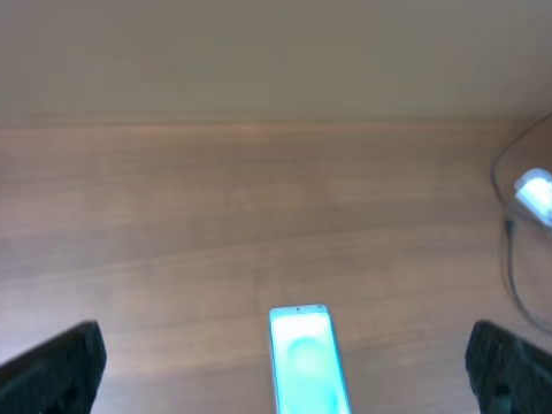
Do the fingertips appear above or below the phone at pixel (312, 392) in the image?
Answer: In the image, the fingertips are above the phone at pixel (312, 392).
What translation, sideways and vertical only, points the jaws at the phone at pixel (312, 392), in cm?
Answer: Move 2.4 centimeters to the right and 25.5 centimeters down.
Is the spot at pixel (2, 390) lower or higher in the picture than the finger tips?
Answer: In the picture, the spot at pixel (2, 390) appears lower than the finger tips.
